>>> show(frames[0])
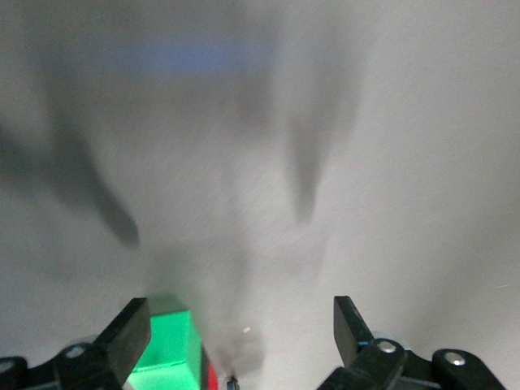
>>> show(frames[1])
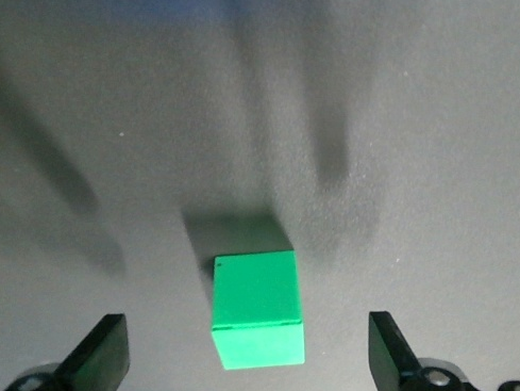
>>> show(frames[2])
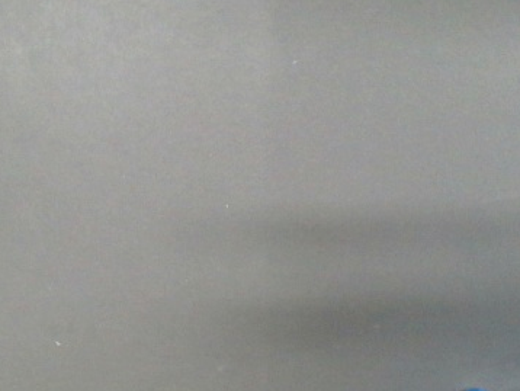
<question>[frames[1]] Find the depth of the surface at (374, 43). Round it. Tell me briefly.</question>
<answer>That's 0.11m.</answer>
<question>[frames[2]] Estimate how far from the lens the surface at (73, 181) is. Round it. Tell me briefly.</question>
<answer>Roughly 0.50m from the viewpoint.</answer>
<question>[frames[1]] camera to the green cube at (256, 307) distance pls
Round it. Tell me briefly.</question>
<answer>I'd estimate 0.16m.</answer>
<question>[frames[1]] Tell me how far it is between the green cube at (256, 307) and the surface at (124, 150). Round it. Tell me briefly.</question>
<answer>roughly 0.08m</answer>
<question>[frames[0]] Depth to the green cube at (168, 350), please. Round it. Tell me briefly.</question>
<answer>I'd say 0.16m.</answer>
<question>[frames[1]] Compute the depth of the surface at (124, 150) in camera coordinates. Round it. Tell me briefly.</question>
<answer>It's 0.14m away.</answer>
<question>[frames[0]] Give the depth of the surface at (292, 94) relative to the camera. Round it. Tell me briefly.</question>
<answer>Approximately 0.12m.</answer>
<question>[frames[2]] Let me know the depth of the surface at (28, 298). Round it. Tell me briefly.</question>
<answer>0.51m or so.</answer>
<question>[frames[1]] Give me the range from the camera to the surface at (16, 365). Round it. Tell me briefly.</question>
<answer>Its depth is about 0.24m.</answer>
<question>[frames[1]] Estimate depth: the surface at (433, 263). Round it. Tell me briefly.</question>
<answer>The surface at (433, 263) sits about 0.19m away.</answer>
